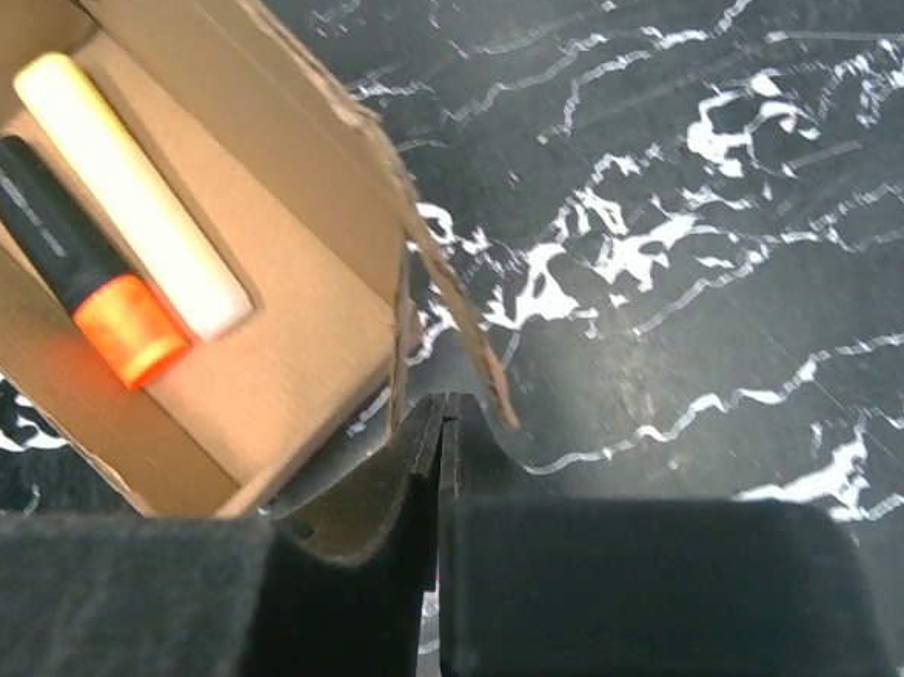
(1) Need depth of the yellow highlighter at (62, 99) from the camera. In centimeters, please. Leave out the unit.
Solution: 24.0
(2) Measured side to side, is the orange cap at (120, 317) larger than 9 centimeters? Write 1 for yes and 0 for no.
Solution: 0
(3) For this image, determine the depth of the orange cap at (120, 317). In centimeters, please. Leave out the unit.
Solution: 23.8
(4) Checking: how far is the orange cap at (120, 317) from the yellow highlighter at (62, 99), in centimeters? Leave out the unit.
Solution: 8.3
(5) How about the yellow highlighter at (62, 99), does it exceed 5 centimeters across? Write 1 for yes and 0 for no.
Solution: 0
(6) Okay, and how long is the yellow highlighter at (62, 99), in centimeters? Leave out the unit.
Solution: 11.9
